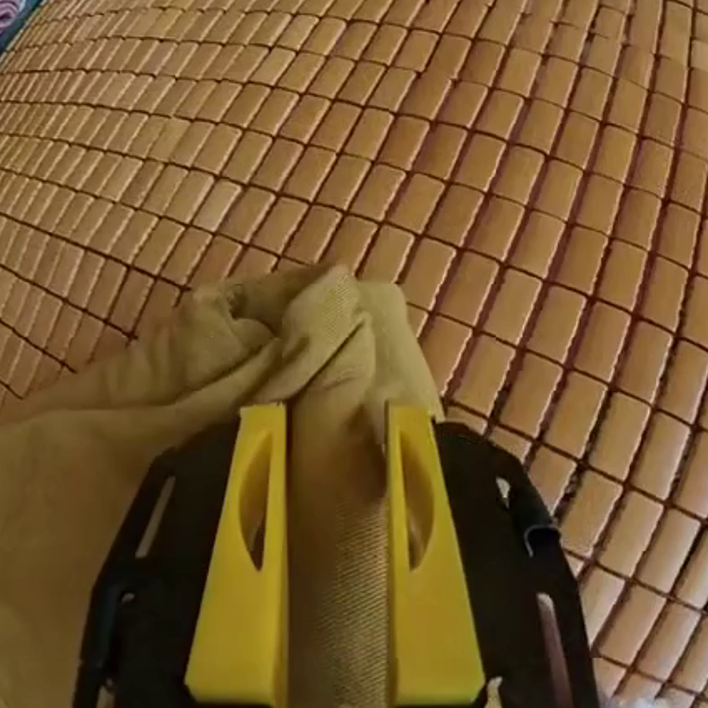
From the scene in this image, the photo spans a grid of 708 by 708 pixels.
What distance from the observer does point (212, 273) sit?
261mm

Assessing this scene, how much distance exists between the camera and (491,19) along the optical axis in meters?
0.268

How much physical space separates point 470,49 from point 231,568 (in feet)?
1.051

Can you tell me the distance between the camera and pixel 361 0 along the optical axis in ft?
0.974

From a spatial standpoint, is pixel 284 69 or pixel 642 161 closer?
pixel 642 161

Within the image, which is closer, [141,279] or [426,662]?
[426,662]

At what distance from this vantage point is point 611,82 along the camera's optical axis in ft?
0.792

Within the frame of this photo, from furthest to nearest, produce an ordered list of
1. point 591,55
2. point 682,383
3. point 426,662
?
point 591,55 → point 682,383 → point 426,662

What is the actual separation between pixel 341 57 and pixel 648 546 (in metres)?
0.338

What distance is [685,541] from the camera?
0.175m

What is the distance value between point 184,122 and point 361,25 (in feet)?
0.463

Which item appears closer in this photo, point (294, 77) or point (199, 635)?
point (199, 635)

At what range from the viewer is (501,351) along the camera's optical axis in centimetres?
21.6

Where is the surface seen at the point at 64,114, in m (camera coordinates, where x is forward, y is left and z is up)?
(0.338, 0.249, 0.217)

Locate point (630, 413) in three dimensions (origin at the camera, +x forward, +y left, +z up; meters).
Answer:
(0.196, -0.129, -0.025)

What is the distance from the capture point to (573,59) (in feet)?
0.816

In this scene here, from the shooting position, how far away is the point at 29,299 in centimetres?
29.3

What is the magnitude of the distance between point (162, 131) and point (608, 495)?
355 mm

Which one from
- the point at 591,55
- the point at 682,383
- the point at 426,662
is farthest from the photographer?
the point at 591,55

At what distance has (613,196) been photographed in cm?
22.4

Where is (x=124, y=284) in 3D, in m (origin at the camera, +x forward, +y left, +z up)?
(0.274, 0.144, 0.046)

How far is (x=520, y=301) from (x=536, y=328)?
15 mm

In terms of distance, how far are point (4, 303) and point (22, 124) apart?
0.646 ft
